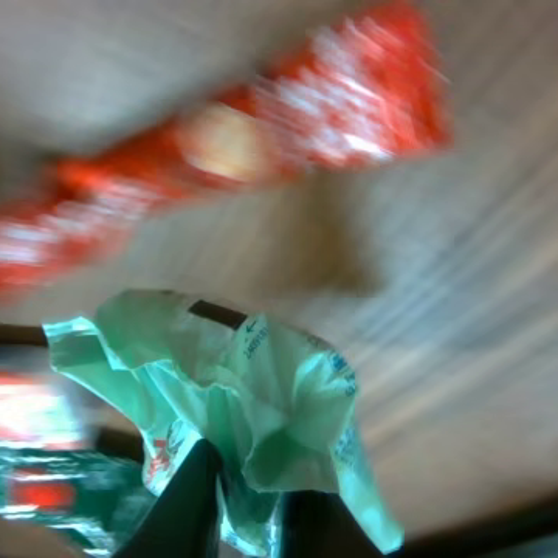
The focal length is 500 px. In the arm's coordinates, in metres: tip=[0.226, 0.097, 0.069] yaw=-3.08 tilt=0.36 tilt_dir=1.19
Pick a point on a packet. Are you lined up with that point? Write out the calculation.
Packet: pixel (337, 110)
Where the gripper would land: (297, 204)
Gap right in the image: about 0.008 m
Gap up in the image: about 0.037 m
Image right, in the arm's axes = (cos(yaw), sin(yaw)) = (cos(-3.08), sin(-3.08)) = (-0.998, -0.062)
Image up, in the arm's axes = (-sin(yaw), cos(yaw)) = (0.062, -0.998)
Move = gap right * image right + gap up * image up = 0.008 * (-0.998, -0.062) + 0.037 * (0.062, -0.998) = (-0.006, -0.037) m
New position = tip + move = (0.226, 0.097) + (-0.006, -0.037) = (0.220, 0.060) m
Distance to move = sqrt((-0.006)^2 + (-0.037)^2) = 0.037 m
Lined up (within 0.02 m)? 0.037 >= 0.02, so no
